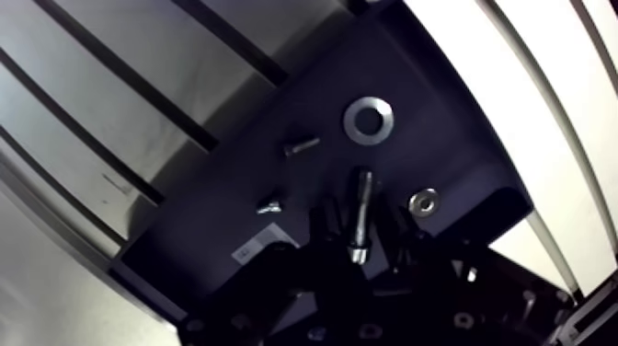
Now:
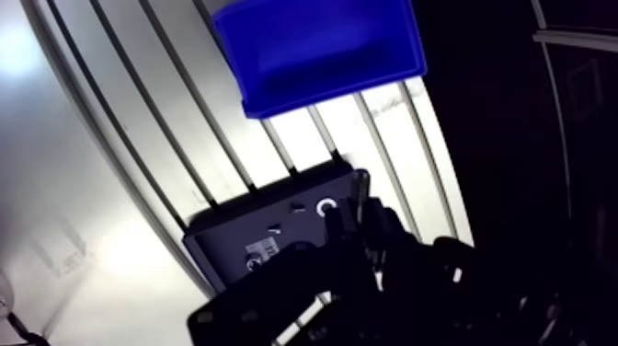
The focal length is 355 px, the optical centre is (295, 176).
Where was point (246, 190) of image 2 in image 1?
[185, 140]
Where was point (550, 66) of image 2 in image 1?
out of view
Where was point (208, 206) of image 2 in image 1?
[139, 195]
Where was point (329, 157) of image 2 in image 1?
[332, 3]
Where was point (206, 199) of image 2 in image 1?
[131, 183]
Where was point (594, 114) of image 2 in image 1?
out of view
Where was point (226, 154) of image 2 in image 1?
[124, 81]
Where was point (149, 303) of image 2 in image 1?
out of view
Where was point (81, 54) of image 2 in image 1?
out of view
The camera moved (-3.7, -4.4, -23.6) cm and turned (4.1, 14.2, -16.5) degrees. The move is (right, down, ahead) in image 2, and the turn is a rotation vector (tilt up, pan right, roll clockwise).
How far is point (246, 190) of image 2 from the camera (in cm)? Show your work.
Same point in image 1: (185, 140)
Lens distortion: small
With the camera's turn undone = (185, 140) rotated by (-4.1, -14.2, 16.5) degrees = (94, 116)
Disparity in x = 94 - 246 = -152 px
Pixels from centre = 94 - 295 = -201 px
Depth = (focal length * move right - pixels from centre * move ahead) / disparity = (355 * (-3.7) - (-201) * (-23.6)) / (-152) = (-1313.5 - 4743.6) / (-152) = -6057.1 / (-152) = 39.8 cm
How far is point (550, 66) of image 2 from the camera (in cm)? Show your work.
Same point in image 1: out of view, so can't triangulate
Depth by eye ~ 128.8 cm
